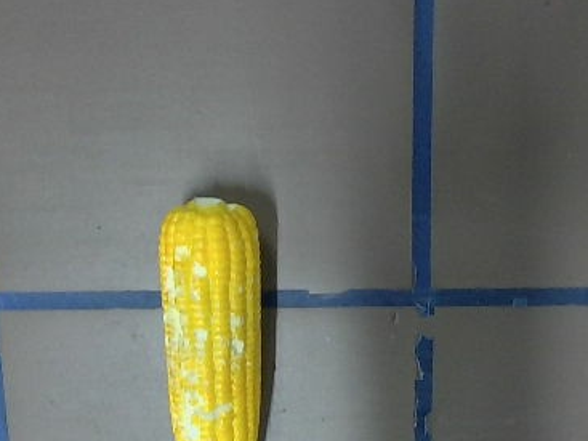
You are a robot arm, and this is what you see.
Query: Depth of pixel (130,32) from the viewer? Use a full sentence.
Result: The z-distance from the camera to pixel (130,32) is 0.364 metres.
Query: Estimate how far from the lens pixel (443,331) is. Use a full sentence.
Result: In camera coordinates, pixel (443,331) has a depth of 0.371 metres.
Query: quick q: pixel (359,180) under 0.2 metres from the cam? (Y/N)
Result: N.
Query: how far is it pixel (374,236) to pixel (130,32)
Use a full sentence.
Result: Between pixel (374,236) and pixel (130,32), the distance is 0.152 metres.
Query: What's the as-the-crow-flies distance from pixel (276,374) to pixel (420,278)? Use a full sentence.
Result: The Euclidean distance from pixel (276,374) to pixel (420,278) measures 0.089 metres.
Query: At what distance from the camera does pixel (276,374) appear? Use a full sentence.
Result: Measured from the camera, pixel (276,374) is 0.381 metres away.
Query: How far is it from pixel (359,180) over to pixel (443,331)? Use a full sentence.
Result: Taking depth into account, pixel (359,180) and pixel (443,331) are 0.088 metres apart.
